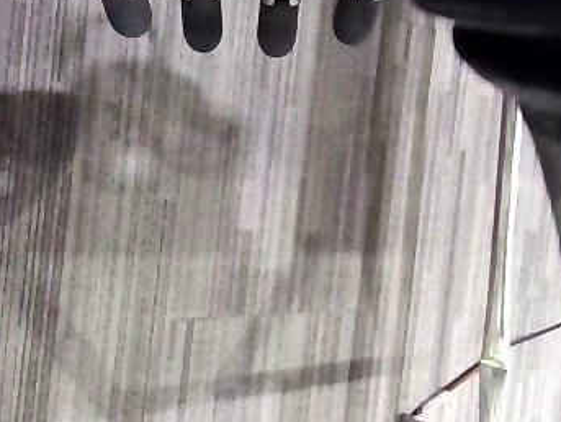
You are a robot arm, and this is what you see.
point [537, 8] ↔ point [363, 326] distance (centimetres) = 79.3
depth to the floor at [211, 247] (centimetres) = 68.3
point [537, 8] observed depth (centimetres) = 6.3
point [363, 326] or point [95, 136] farther away = point [363, 326]
point [452, 372] distance from viewpoint (centimetres) = 92.7
